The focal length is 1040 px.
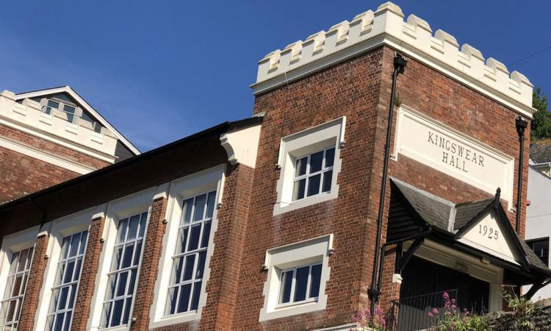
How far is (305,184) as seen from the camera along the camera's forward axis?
23156 mm

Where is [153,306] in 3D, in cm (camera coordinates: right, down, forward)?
(-293, 337, 2491)

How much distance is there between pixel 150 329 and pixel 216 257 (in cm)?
269

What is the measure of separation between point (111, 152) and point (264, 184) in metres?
13.8

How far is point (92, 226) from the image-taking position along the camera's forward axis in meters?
28.4

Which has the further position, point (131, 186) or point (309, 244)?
point (131, 186)

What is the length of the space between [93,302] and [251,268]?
5.89 metres

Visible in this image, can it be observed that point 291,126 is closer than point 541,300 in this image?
No

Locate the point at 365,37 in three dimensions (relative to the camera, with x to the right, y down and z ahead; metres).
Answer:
(1.99, -2.83, 22.91)

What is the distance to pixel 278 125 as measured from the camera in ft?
79.6

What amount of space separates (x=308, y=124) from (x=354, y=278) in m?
4.32

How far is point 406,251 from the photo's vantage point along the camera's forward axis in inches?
830

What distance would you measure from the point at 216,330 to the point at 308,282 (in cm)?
237

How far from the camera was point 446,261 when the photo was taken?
22375 millimetres

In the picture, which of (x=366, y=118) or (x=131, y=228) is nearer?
(x=366, y=118)

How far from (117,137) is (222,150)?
52.9ft

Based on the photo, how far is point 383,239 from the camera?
832 inches

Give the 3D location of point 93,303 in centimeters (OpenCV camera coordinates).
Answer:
(-474, 359, 2705)

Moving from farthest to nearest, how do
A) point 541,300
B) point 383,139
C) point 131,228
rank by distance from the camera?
1. point 131,228
2. point 383,139
3. point 541,300

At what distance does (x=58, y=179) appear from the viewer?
34938 millimetres

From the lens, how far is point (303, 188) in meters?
23.2

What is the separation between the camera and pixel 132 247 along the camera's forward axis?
27.0m

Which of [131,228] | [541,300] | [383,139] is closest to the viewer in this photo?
[541,300]
